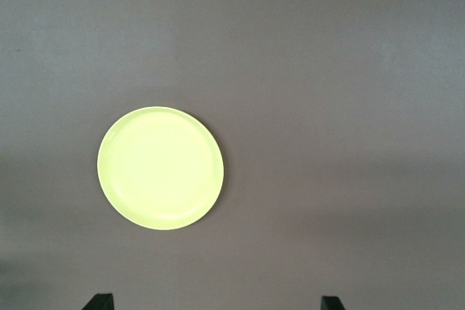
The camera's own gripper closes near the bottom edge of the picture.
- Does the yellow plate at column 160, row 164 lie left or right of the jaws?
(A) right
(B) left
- (B) left
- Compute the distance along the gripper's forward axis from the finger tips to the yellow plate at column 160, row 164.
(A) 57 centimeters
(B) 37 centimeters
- (B) 37 centimeters
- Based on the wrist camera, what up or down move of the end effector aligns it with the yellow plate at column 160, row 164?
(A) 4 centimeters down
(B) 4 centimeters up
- (B) 4 centimeters up
